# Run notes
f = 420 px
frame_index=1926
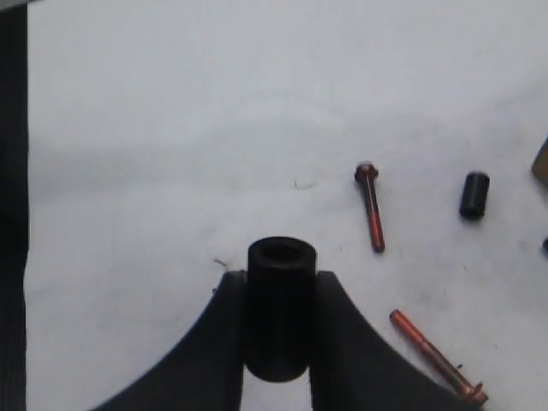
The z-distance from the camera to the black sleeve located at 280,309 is 10.5 cm.
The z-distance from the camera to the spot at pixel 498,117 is 36.3 cm.
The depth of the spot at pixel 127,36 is 47.9 cm.
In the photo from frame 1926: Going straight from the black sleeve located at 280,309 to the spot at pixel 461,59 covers 37.3 cm.
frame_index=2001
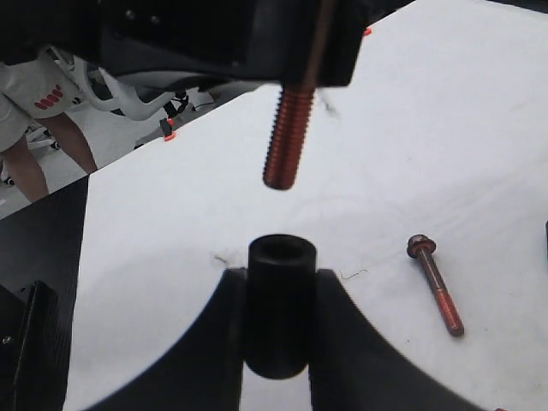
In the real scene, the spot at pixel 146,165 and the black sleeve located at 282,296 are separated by 51.5 cm, point to point.
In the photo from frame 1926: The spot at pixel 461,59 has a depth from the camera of 39.9 cm.
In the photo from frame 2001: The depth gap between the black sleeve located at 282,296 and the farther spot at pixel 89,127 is 241.5 cm.
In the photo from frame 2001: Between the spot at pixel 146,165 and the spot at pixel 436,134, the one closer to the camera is the spot at pixel 436,134.
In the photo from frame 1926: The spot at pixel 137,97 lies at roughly 43.3 cm from the camera.
